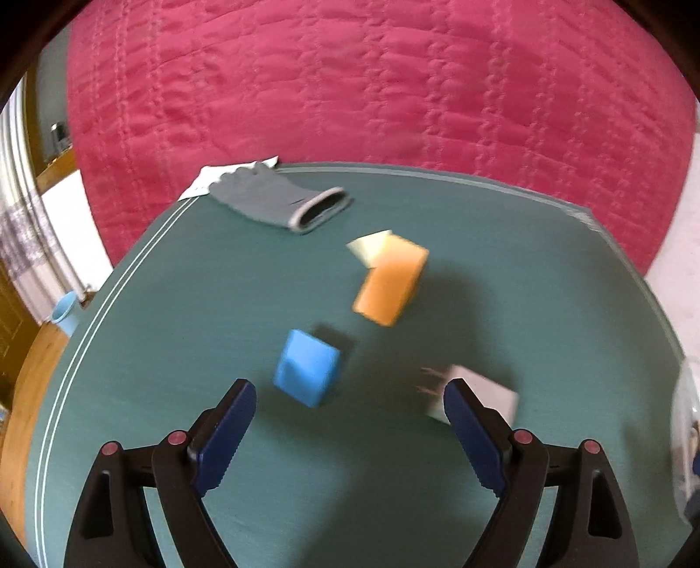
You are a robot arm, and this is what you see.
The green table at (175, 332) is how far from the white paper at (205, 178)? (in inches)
About 12.2 in, straight-line.
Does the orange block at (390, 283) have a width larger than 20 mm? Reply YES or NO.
YES
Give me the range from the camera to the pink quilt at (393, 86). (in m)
It's about 0.308 m away.
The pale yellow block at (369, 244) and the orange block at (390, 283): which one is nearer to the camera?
The orange block, I think.
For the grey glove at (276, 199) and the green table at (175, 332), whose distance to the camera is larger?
The more distant is the grey glove.
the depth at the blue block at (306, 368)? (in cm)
14.3 cm from the camera.
